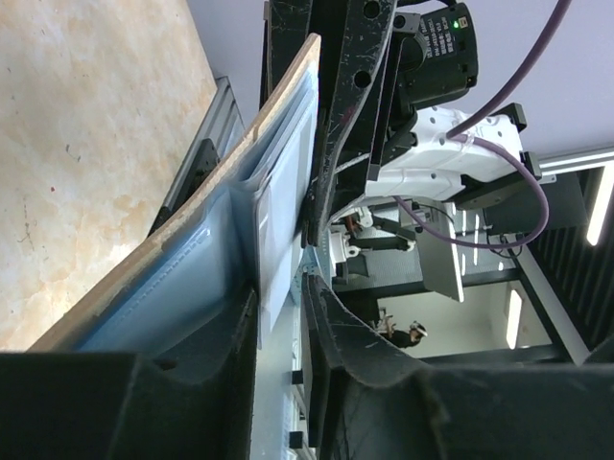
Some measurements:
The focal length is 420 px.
Looking through the camera, the surface at (408, 238) is about one hundred fifty-one centimetres away.
Behind the surface at (7, 183), at a greater camera distance, sits the surface at (385, 182), by twenty-five centimetres.
Between the surface at (32, 150) and the surface at (408, 238), the distance is one hundred thirty-seven centimetres.
In the real scene, the surface at (7, 183) and the surface at (467, 172) are separated by forty-four centimetres, point to point.
Seen from the camera, the surface at (467, 172) lies at a depth of forty-eight centimetres.
The surface at (144, 198) and the surface at (385, 182) are twenty-six centimetres apart.
